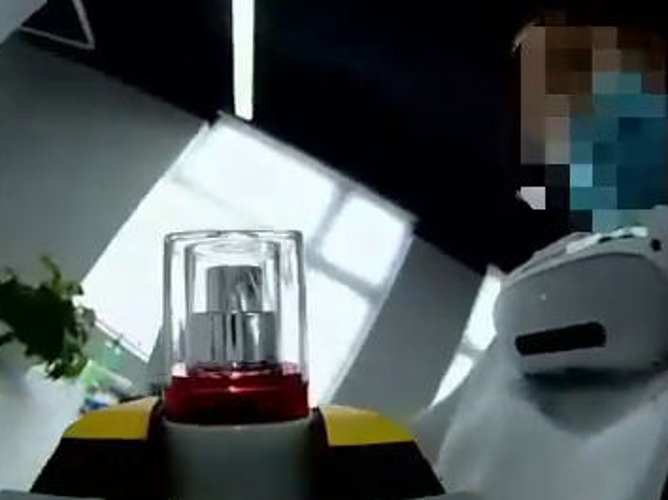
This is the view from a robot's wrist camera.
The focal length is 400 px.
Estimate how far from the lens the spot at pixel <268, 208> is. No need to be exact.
Seen from the camera, the spot at pixel <268, 208> lies at a depth of 2.8 m.
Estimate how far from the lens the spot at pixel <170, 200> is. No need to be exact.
Seen from the camera, the spot at pixel <170, 200> lies at a depth of 2.6 m.
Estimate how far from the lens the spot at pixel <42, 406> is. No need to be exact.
Seen from the camera, the spot at pixel <42, 406> lies at a depth of 0.8 m.
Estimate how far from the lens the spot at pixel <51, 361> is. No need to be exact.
Seen from the camera, the spot at pixel <51, 361> lies at a depth of 0.9 m.
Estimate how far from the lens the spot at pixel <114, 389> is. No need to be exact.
Seen from the camera, the spot at pixel <114, 389> lies at a depth of 1.4 m.
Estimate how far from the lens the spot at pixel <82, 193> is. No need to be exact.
Seen from the camera, the spot at pixel <82, 193> lies at a depth of 2.4 m.
